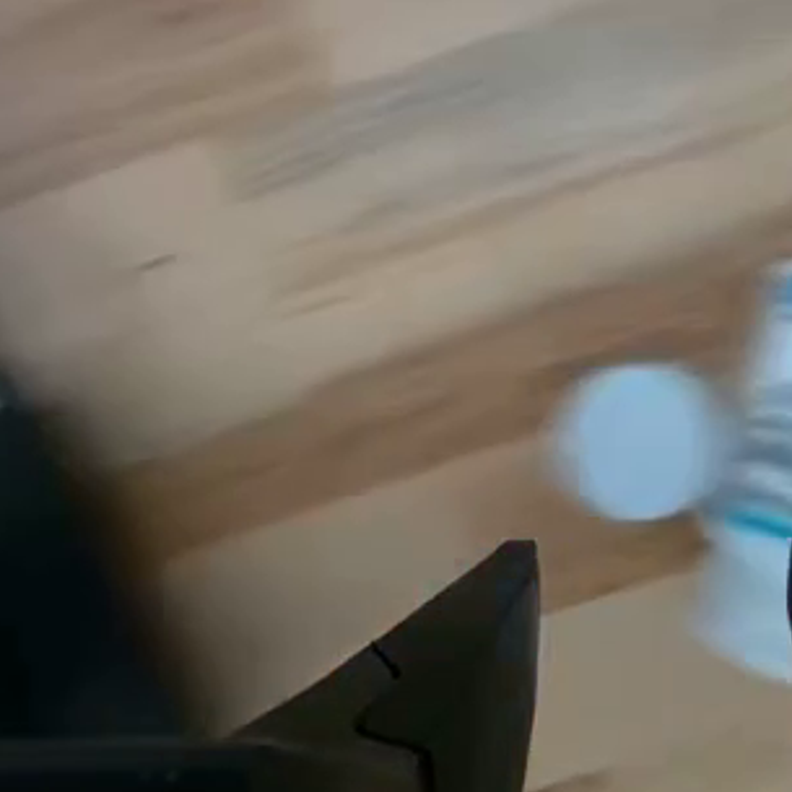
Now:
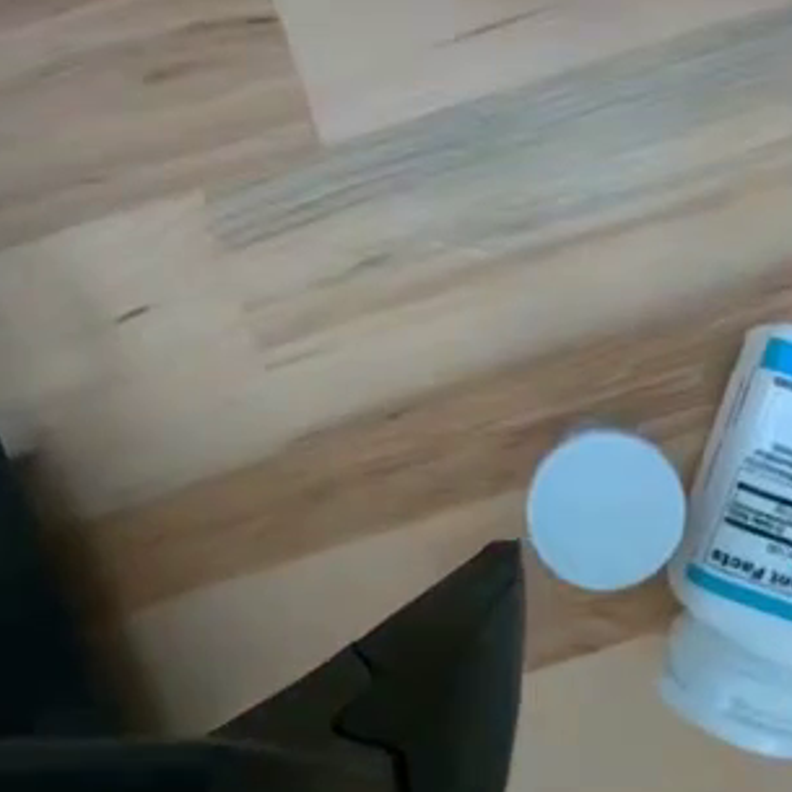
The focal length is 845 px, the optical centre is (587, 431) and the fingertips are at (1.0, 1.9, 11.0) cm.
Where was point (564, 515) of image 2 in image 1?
[592, 455]
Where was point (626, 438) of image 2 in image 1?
[659, 373]
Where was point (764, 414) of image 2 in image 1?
[791, 349]
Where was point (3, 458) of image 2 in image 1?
[27, 414]
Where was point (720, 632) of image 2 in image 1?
[750, 565]
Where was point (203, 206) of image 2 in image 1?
[218, 153]
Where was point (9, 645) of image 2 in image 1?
[48, 595]
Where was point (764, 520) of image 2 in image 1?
out of view
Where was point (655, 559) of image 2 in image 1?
[686, 492]
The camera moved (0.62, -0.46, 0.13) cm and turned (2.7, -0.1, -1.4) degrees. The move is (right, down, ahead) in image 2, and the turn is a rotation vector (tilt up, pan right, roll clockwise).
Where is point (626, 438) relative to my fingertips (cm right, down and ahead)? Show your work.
In image 1: (659, 373)
Lens distortion: small
Without the rotation = (659, 373) rotated by (-2.7, 0.1, 1.4) degrees = (661, 415)
Shift in x = 661 − 626 = 35 px
Pixels from centre = 661 − 587 = 74 px
Depth = (focal length × move right − pixels from centre × move ahead) ÷ shift = (845 × 0.62 − 74 × 0.13) ÷ 35 = (523.9 − 9.62) ÷ 35 = 514.28 ÷ 35 = 14.7 cm
Right of the camera = (x − centre x) × depth ÷ focal length = (626 − 587) × 14.7 ÷ 845 = 0.7 cm
Down from the camera = (y − centre y) × depth ÷ focal length = (438 − 431) × 14.7 ÷ 845 = 0.1 cm
From the fingertips = (right, down, depth) − fingertips = (0.7, 0.1, 14.7) − (1.0, 1.9, 11.0) = (-0.3, -1.8, 3.7) cm
Between the fingers? no
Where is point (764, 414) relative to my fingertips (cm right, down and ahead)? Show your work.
In image 1: (791, 349)
Lens distortion: small
Without the rotation = (791, 349) rotated by (-2.7, 0.1, 1.4) degrees = (793, 394)
Shift in x = 793 − 764 = 29 px
Pixels from centre = 793 − 587 = 206 px
Depth = (focal length × move right − pixels from centre × move ahead) ÷ shift = (845 × 0.62 − 206 × 0.13) ÷ 29 = (523.9 − 26.78) ÷ 29 = 497.12 ÷ 29 = 17.1 cm
Right of the camera = (x − centre x) × depth ÷ focal length = (764 − 587) × 17.1 ÷ 845 = 3.6 cm
Down from the camera = (y − centre y) × depth ÷ focal length = (414 − 431) × 17.1 ÷ 845 = -0.3 cm
From the fingertips = (right, down, depth) − fingertips = (3.6, -0.3, 17.1) − (1.0, 1.9, 11.0) = (2.6, -2.2, 6.1) cm
Between the fingers? no
